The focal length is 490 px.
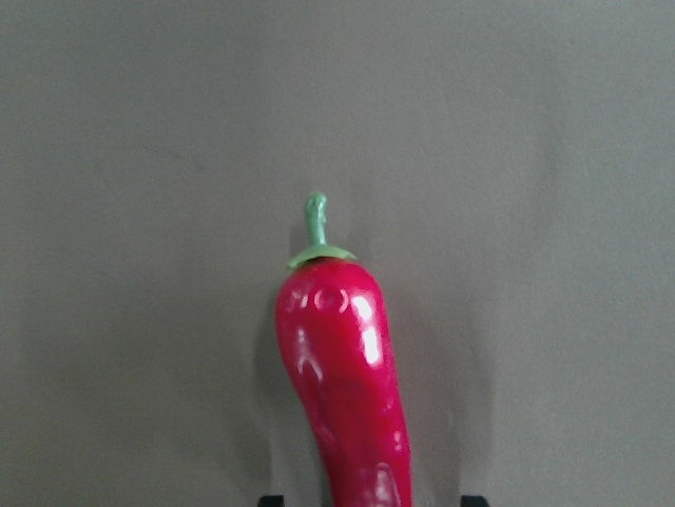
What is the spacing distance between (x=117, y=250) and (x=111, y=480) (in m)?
0.08

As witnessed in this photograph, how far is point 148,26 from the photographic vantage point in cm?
16.2

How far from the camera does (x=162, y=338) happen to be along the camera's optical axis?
0.16 metres

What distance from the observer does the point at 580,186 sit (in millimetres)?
153

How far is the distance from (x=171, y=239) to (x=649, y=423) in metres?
0.16

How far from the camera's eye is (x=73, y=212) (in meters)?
0.16

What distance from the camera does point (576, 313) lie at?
154 millimetres

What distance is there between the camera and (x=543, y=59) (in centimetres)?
15.3

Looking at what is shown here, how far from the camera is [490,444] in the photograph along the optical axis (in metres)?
0.16

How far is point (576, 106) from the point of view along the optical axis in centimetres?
15.2

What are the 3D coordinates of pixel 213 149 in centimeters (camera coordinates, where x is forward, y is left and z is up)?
(16.1, 4.1, 3.5)

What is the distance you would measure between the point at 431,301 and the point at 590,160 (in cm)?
6.6

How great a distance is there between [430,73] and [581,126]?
50 millimetres

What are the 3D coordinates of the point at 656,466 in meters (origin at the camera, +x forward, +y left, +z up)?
(0.152, -0.099, -0.065)

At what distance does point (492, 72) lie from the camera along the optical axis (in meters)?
0.15

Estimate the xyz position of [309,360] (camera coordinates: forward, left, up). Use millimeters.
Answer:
(132, 8, -28)

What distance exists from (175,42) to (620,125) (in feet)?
0.47

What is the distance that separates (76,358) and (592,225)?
17.3 cm
